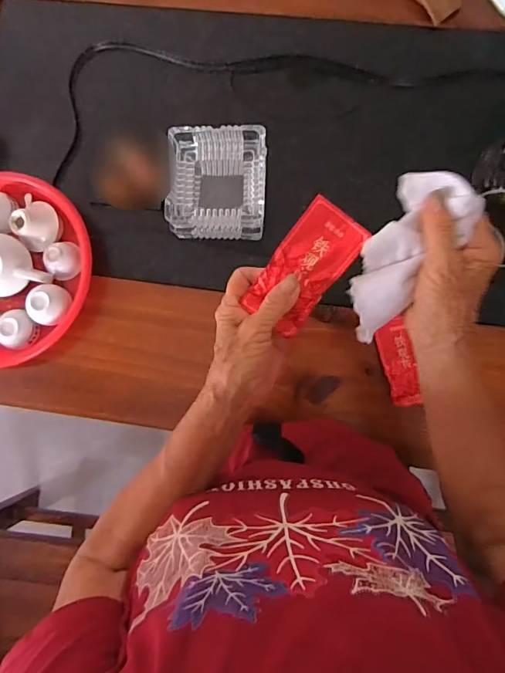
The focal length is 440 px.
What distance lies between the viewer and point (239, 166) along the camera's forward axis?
1.870ft

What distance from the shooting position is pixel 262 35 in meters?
0.616

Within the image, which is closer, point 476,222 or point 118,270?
point 476,222

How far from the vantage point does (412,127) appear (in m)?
0.600

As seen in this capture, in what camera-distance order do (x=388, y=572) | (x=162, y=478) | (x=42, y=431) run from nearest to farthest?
(x=388, y=572)
(x=162, y=478)
(x=42, y=431)

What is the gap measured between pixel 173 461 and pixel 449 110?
0.578m

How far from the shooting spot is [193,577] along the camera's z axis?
0.272 m

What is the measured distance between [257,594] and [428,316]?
228 mm

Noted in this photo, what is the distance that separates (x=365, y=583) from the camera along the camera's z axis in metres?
0.254

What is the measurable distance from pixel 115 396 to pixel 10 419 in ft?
3.150

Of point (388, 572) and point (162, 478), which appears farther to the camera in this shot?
point (162, 478)

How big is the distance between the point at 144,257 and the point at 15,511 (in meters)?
0.939

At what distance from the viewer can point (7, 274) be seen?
1.804 ft

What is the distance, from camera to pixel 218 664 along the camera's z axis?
22.2cm

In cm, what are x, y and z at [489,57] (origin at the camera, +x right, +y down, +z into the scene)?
(32.3, -38.0, 59.9)

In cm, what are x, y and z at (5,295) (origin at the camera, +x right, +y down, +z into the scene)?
(-32.0, -5.4, 57.0)

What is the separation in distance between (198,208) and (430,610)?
48.2cm

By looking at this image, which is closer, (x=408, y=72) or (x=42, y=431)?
(x=408, y=72)

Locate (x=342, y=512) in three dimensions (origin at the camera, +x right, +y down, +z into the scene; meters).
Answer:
(0.066, 0.128, 0.321)

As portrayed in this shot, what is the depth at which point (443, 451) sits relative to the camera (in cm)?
36.6

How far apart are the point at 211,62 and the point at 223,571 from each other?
0.636 meters

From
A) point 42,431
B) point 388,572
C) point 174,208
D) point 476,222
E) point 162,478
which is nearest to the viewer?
point 388,572

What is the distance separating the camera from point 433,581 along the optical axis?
0.269 metres
